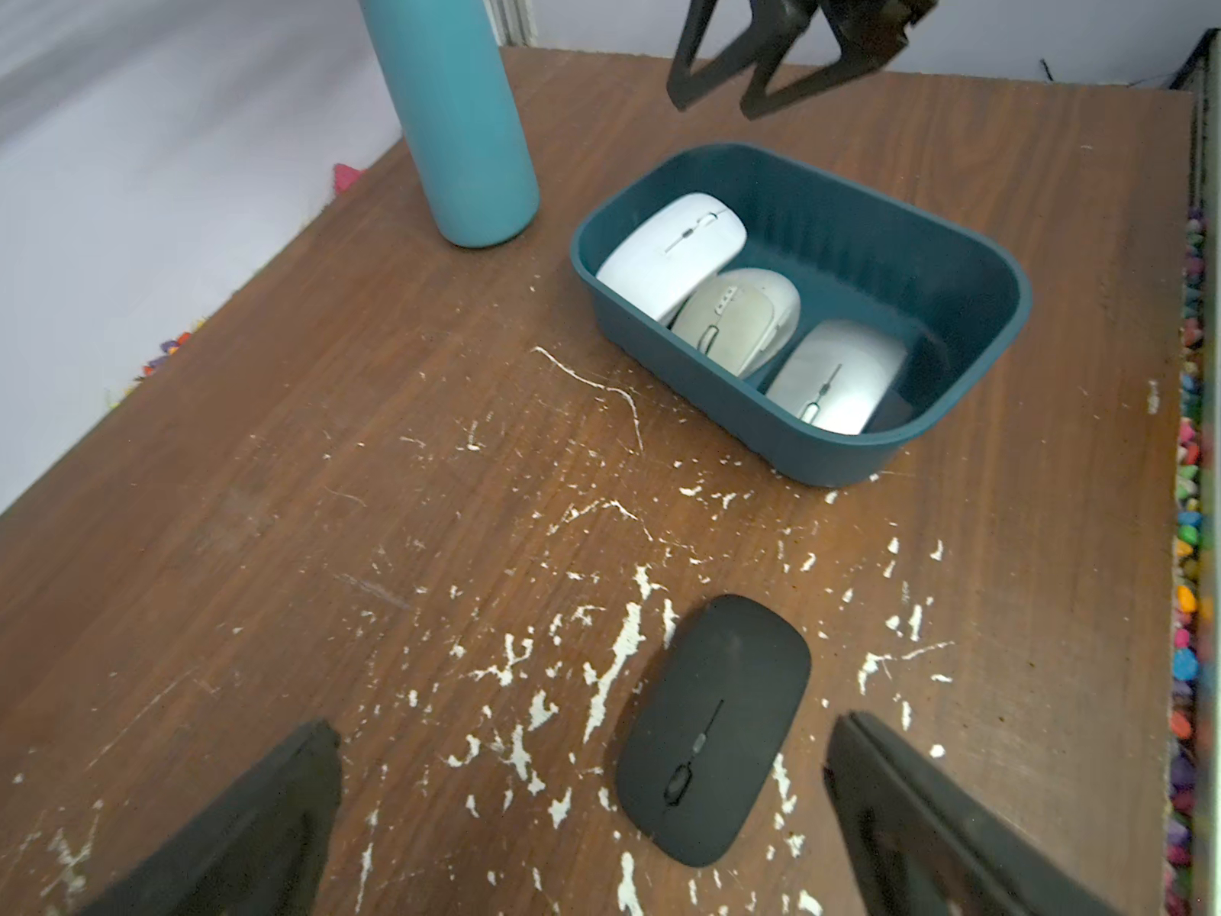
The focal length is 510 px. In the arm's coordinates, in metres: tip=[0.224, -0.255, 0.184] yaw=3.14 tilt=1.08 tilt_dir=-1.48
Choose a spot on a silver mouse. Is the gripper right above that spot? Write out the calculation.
Silver mouse: at (835, 373)
Spot straight below the gripper: (634, 791)
Offset right in the picture ≈ 0.132 m
Offset up in the picture ≈ 0.192 m
Picture right, in the arm's axes = (cos(yaw), sin(yaw)) = (cos(3.14), sin(3.14)) = (-1.000, 0.002)
Picture up, in the arm's axes = (-sin(yaw), cos(yaw)) = (-0.002, -1.000)
Move = offset right × picture right + offset up × picture up = 0.132 × (-1.000, 0.002) + 0.192 × (-0.002, -1.000) = (-0.132, -0.192) m
Target = tip + move = (0.224, -0.255) + (-0.132, -0.192) = (0.092, -0.447) m
Distance to move = √((-0.132)² + (-0.192)²) = 0.233 m
Lined up (within 0.02 m)? 0.233 ≥ 0.02, so no
